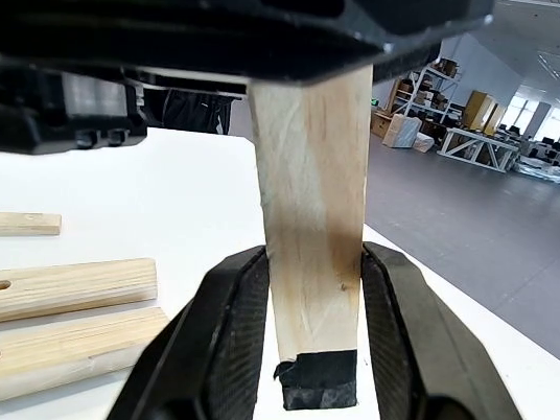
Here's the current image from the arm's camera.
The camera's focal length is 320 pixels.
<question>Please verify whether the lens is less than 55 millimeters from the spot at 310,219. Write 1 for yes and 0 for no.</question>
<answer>0</answer>
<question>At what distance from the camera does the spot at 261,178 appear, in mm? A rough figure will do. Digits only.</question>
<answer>88</answer>
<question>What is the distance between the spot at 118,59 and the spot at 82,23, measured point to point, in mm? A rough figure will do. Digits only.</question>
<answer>8</answer>
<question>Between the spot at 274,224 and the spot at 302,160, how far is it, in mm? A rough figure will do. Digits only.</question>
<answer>20</answer>
